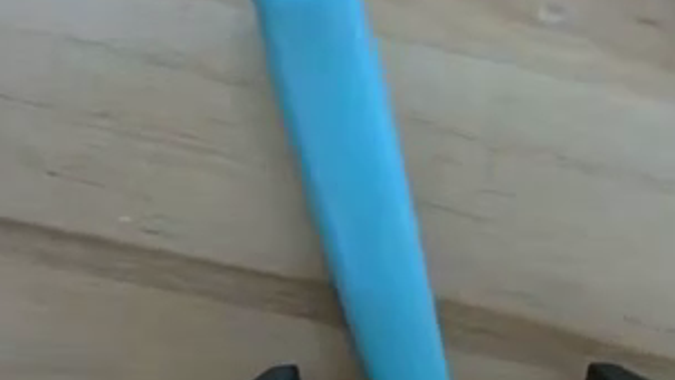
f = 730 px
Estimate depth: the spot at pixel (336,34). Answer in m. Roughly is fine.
0.10
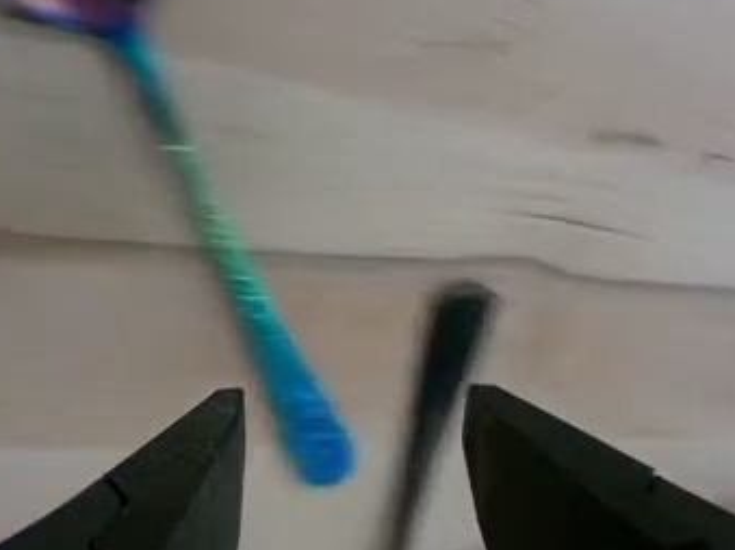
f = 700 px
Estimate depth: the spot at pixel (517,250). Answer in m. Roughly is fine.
0.19
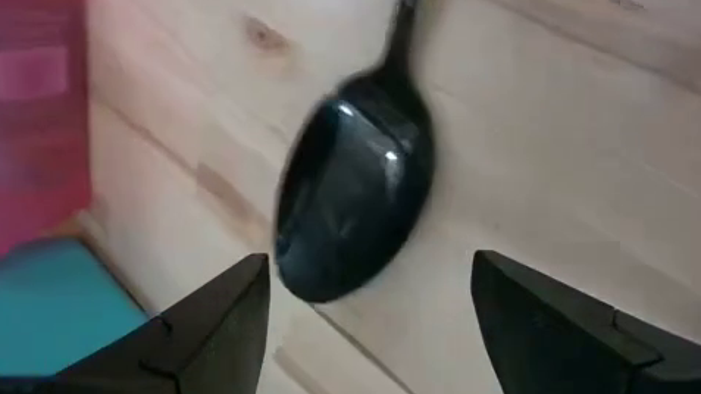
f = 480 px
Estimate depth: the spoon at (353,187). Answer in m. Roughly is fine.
0.13
